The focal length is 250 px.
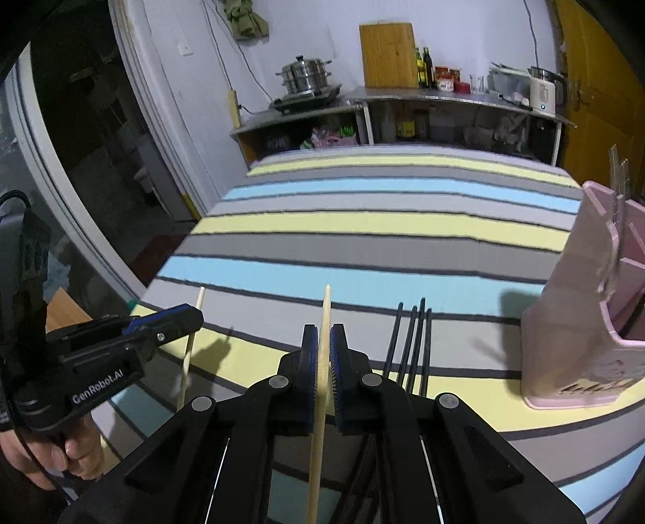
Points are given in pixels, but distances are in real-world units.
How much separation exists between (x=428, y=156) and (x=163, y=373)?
52.5 cm

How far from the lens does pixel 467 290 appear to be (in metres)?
0.204

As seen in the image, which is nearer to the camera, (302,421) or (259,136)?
(302,421)

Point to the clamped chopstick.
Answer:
(324,318)

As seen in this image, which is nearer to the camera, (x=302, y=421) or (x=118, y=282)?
(x=302, y=421)

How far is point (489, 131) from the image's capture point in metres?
1.003

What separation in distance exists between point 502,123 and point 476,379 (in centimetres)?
148.9

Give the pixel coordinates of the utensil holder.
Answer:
[584, 322]

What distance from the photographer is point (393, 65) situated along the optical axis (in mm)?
970

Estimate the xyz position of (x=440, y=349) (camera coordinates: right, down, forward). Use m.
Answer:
(0.096, 0.062, 0.176)

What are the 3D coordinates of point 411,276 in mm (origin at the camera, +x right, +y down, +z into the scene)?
(88, 5, 230)

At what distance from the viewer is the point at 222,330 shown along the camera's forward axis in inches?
9.06

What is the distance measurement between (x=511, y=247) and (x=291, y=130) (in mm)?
1275

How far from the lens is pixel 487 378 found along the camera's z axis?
148 mm

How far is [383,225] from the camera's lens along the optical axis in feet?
0.943

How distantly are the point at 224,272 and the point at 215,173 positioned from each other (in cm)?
110.7

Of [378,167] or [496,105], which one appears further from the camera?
[496,105]

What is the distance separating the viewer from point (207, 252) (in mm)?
323

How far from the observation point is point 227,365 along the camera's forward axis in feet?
0.668
